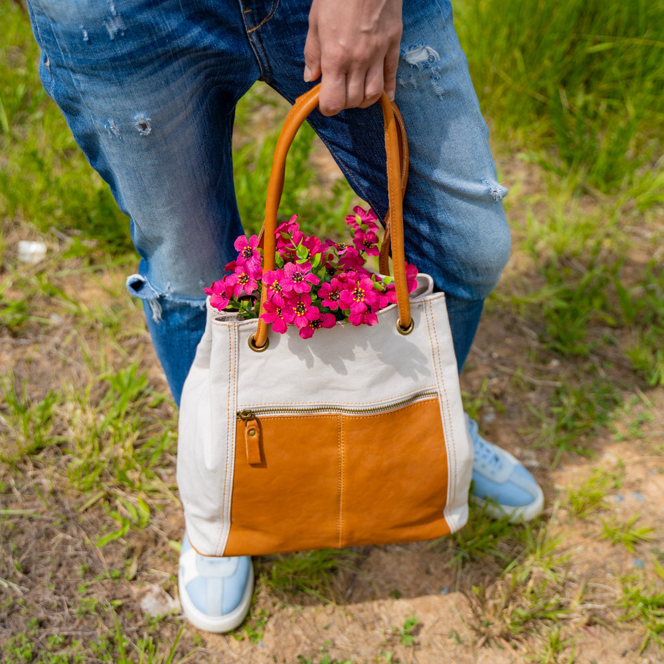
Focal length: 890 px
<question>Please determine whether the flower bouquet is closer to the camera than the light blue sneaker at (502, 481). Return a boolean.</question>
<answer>True</answer>
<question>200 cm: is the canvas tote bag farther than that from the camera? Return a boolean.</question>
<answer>False</answer>
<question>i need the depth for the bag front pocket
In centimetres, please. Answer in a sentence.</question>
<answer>The depth of the bag front pocket is 90.9 cm.</answer>
